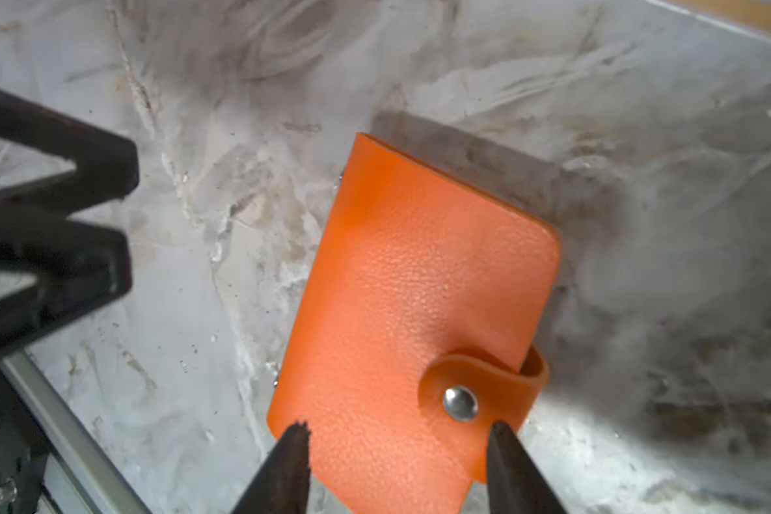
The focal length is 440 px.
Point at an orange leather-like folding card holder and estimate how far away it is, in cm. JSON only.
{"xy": [430, 284], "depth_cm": 12.0}
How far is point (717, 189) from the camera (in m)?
0.11
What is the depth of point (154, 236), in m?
0.21
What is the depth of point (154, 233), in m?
0.21
